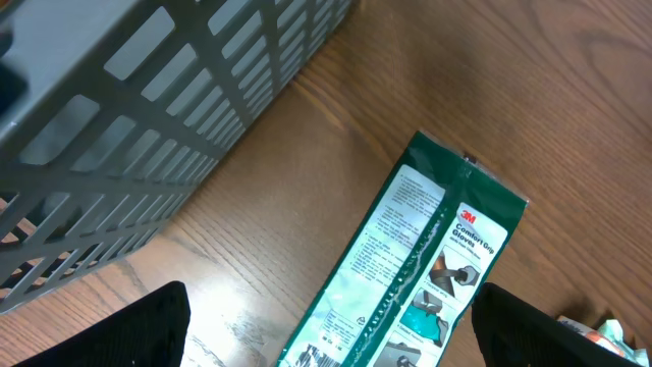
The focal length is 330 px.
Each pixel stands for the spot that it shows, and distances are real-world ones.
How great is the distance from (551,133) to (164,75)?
38.5cm

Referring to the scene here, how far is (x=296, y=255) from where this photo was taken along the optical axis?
332mm

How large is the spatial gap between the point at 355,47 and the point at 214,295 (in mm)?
295

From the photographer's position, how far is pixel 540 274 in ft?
1.12

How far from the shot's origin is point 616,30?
1.228 ft

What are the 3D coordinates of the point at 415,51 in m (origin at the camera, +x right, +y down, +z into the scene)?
(0.094, -0.145, 0.359)

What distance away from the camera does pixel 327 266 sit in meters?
0.33

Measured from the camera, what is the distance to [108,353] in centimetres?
6.2

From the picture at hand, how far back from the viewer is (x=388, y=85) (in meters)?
0.35

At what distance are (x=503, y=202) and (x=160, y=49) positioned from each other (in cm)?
34.2

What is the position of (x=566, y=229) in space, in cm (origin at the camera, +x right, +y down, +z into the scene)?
(25.3, 4.9, 34.9)

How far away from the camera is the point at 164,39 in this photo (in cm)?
11.1

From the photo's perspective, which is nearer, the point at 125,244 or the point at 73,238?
the point at 73,238

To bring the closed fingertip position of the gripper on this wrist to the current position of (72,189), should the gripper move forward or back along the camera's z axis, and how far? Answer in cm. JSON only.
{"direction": "forward", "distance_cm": 3.2}

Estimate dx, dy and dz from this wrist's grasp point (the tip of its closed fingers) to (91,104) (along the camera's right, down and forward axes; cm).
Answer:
(-7.5, -5.9, 1.0)

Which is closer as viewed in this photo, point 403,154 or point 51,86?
point 51,86

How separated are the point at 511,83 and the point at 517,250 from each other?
18.1cm

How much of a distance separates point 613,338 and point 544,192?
6.20 inches

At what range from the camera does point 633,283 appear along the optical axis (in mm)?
347

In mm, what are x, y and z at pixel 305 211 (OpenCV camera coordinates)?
(-24, 28, 337)

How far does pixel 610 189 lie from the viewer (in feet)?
1.17

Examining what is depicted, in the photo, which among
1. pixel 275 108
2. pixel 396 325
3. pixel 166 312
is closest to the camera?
pixel 166 312

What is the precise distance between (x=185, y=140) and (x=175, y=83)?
59mm

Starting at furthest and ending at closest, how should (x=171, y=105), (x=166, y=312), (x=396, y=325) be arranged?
1. (x=396, y=325)
2. (x=171, y=105)
3. (x=166, y=312)

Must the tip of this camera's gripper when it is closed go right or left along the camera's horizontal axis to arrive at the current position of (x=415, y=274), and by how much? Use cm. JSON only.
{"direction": "right", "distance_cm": 8.5}

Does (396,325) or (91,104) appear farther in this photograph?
(396,325)

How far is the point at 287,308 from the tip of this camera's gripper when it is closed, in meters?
0.25
